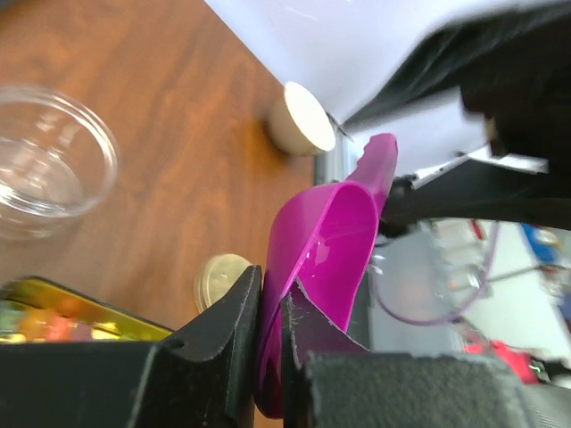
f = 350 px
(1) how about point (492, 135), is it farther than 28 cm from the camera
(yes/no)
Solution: No
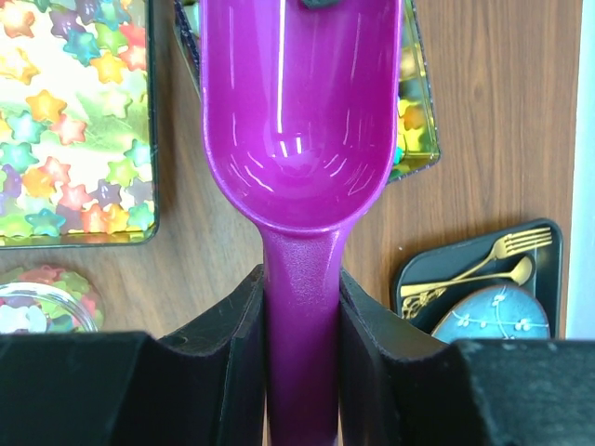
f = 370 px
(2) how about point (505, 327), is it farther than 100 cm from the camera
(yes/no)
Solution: No
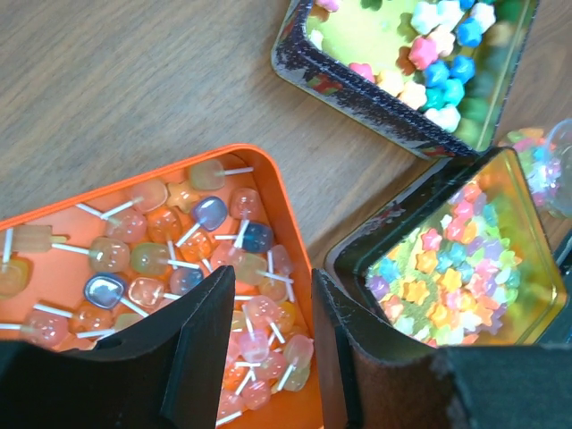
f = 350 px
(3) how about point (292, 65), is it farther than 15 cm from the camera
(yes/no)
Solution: Yes
